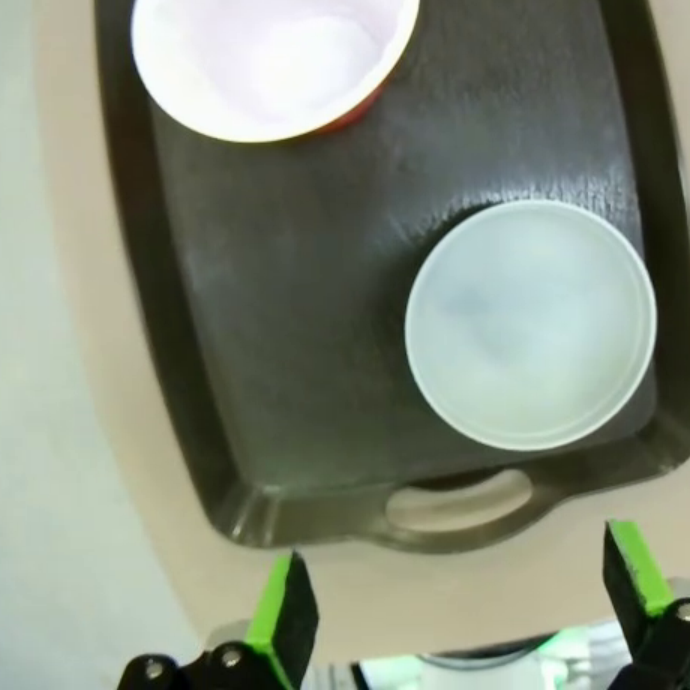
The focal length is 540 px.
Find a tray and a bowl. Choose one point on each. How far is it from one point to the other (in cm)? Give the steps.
Tray: at (284, 300), depth ≈ 27.4 cm
Bowl: at (531, 321), depth ≈ 26.7 cm
Offset across the image ≈ 12.6 cm
Depth offset = 27.4 − 26.7 = 0.7 cm
Total distance = √(offset across the image² + depth offset²) = √(12.6² + 0.7²) = 12.6 cm
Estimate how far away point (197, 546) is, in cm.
30.9
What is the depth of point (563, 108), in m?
0.259
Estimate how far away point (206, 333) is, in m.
0.275
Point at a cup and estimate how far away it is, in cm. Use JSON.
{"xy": [275, 44], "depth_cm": 22.9}
